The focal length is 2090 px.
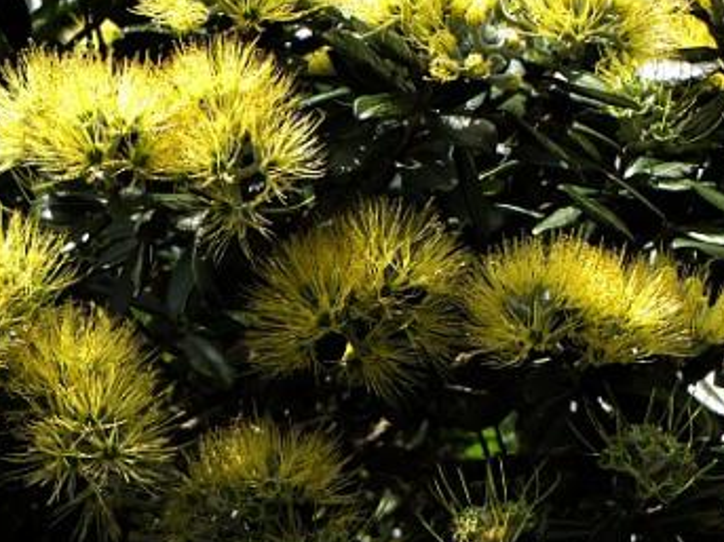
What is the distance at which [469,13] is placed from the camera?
3.22m

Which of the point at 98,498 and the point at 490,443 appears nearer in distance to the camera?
the point at 98,498

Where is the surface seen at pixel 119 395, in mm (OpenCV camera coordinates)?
(-343, 176, 2970)

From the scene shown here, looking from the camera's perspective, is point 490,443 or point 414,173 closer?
point 414,173

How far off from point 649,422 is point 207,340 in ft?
2.26

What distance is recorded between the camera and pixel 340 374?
10.4ft

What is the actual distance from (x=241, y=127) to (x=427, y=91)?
13.2 inches

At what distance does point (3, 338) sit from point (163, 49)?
2.89 feet

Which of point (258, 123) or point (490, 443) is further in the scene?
point (490, 443)

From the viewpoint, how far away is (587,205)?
3235 mm

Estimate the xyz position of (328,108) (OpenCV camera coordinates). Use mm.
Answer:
(-53, -256, 3310)

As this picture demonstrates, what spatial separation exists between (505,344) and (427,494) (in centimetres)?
91

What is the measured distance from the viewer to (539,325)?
305 cm

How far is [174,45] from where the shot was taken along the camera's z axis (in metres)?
3.56

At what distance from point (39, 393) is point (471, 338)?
2.08 ft

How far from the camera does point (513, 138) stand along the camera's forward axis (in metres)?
3.42

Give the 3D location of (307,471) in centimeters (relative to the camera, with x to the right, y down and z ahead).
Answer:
(-8, 30, 309)

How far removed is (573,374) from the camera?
3141 millimetres

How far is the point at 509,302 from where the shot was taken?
3.07m

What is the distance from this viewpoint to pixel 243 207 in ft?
9.98

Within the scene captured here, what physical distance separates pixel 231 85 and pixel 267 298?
32 cm
